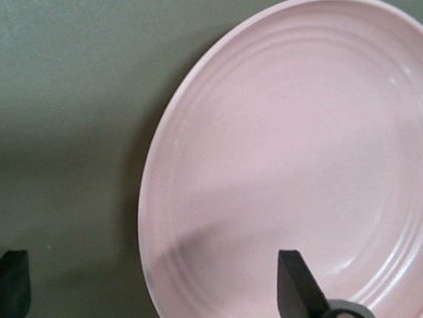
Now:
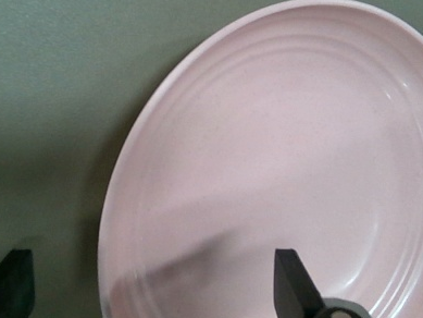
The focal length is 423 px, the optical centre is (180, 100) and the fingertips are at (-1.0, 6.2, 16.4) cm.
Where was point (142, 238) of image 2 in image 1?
[174, 217]
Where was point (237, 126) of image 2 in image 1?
[256, 110]
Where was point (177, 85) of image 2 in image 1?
[206, 69]
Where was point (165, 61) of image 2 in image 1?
[197, 46]
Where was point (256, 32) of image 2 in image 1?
[276, 22]
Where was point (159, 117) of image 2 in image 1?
[188, 99]
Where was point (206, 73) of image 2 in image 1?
[231, 59]
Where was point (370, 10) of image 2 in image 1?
[380, 5]
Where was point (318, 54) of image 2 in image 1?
[331, 45]
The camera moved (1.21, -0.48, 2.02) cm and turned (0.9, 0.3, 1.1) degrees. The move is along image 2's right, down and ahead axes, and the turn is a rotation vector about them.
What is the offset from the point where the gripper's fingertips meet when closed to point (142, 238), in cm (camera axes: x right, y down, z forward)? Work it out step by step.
In image 1: (174, 217)
Lens distortion: small
Corrected for the turn = (174, 217) rotated by (-0.9, -0.3, -1.1) degrees = (174, 224)
Parallax in x = 174 − 142 = 32 px
Pixels from centre = 174 − 180 = -6 px
Depth = (focal length × move right − pixels from centre × move ahead) ÷ parallax = (423 × 1.21 − (-6) × 2.02) ÷ 32 = (511.83 − (-12.12)) ÷ 32 = 523.95 ÷ 32 = 16.4 cm
Right of the camera = (x − centre x) × depth ÷ focal length = (142 − 180) × 16.4 ÷ 423 = -1.5 cm
Down from the camera = (y − centre y) × depth ÷ focal length = (238 − 100) × 16.4 ÷ 423 = 5.4 cm
From the fingertips = (right, down, depth) − fingertips = (-1.5, 5.4, 16.4) − (-1.0, 6.2, 16.4) = (-0.5, -0.8, 0.0) cm
Between the fingers? yes
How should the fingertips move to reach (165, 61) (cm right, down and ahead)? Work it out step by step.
In image 1: (197, 46)
Lens distortion: small
Corrected for the turn = (197, 46) rotated by (-0.9, -0.3, -1.1) degrees = (194, 52)
Parallax in x = 194 − 165 = 29 px
Pixels from centre = 194 − 180 = 14 px
Depth = (focal length × move right − pixels from centre × move ahead) ÷ parallax = (423 × 1.21 − 14 × 2.02) ÷ 29 = (511.83 − 28.28) ÷ 29 = 483.55 ÷ 29 = 16.7 cm
Right of the camera = (x − centre x) × depth ÷ focal length = (165 − 180) × 16.7 ÷ 423 = -0.6 cm
Down from the camera = (y − centre y) × depth ÷ focal length = (61 − 100) × 16.7 ÷ 423 = -1.5 cm
From the fingertips = (right, down, depth) − fingertips = (-0.6, -1.5, 16.7) − (-1.0, 6.2, 16.4) = (0.4, -7.7, 0.3) cm
Between the fingers? no
